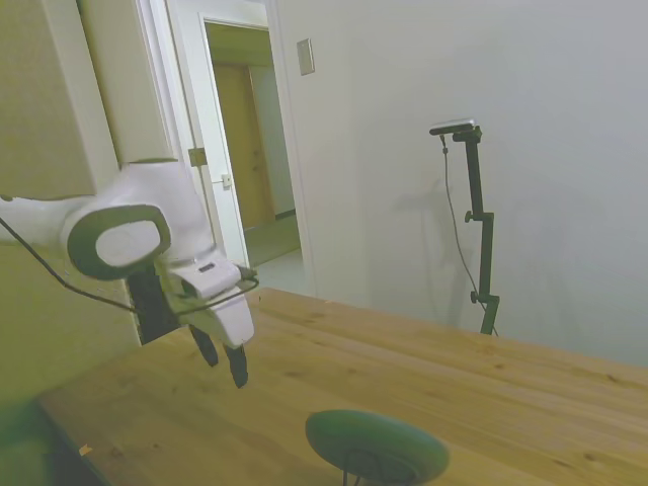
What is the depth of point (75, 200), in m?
0.53
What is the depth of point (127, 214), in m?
0.46
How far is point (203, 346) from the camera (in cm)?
65.7
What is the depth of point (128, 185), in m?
0.48
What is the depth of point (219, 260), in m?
0.55
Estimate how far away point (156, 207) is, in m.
0.49
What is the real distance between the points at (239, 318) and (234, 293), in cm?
3.4
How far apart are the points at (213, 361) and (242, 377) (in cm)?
9.0
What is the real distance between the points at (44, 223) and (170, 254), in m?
0.16
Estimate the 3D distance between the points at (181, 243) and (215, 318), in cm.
11.1
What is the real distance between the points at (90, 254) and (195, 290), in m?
0.13
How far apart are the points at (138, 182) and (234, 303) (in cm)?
19.1
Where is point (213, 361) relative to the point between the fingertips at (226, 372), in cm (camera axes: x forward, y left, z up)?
2.6, 2.9, 0.9
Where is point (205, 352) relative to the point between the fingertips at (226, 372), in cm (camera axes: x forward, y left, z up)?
1.3, 3.8, 2.8
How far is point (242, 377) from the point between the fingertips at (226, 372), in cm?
5.1
